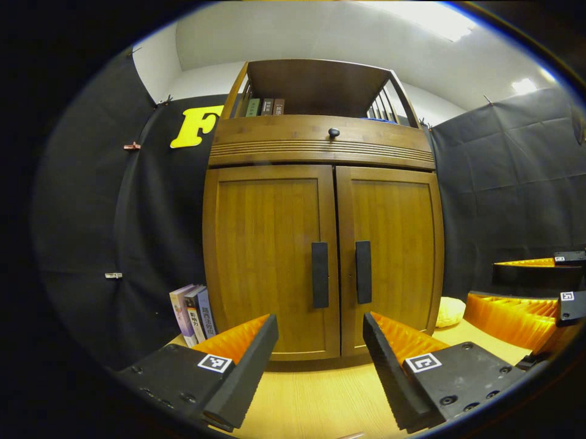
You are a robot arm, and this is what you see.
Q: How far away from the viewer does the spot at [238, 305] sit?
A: Close to 0.382 m.
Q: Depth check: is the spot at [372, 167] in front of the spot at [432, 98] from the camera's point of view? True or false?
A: True
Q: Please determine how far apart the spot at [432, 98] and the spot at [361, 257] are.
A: About 2.610 m, straight-line.
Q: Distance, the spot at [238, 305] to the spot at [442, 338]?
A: Around 0.661 m.
